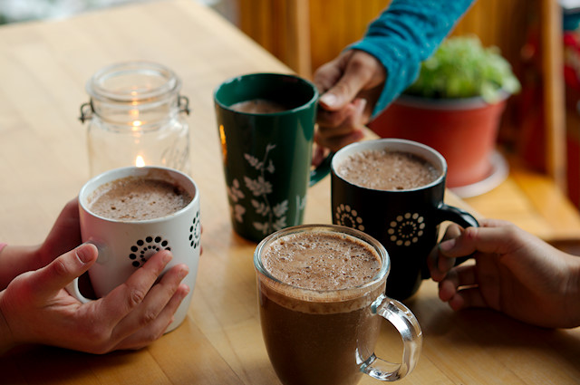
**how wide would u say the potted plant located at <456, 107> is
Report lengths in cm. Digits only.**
16

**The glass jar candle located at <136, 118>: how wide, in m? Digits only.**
0.10

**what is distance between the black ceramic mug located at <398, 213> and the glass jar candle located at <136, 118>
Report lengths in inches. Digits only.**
10

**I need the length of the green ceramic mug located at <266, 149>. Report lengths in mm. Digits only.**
133

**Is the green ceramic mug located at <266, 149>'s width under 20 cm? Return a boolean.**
True

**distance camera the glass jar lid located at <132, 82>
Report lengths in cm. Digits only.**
94

